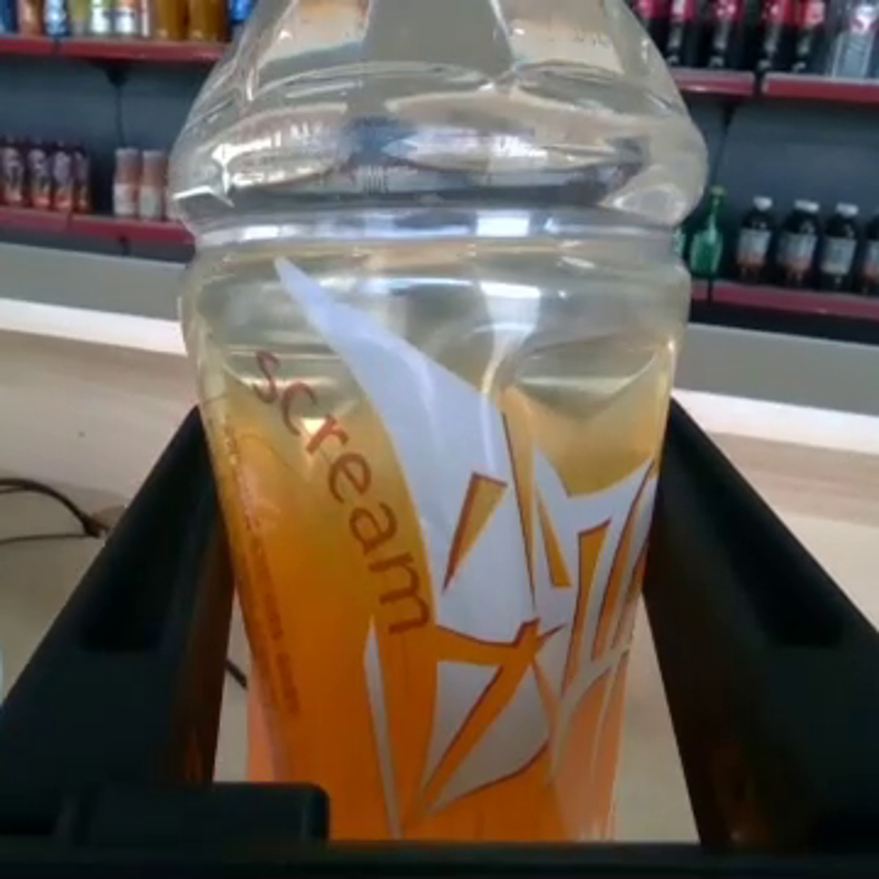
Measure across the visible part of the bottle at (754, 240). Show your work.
Real size ≈ 18.2 cm
Edge pixels: (749, 282), (760, 197)
Size in the image = sqrt((760 - 749)^2 + (282 - 197)^2) = 86 px
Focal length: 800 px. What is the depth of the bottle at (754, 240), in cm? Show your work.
Depth = focal length * real size / size in the image = 800 * 18.2 / 86 = 169.3 cm
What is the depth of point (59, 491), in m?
0.570
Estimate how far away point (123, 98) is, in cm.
197.2
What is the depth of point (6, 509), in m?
0.550
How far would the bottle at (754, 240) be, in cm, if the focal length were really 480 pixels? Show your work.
Depth = focal length * real size / size in the image = 480 * 18.2 / 86 = 101.6 cm
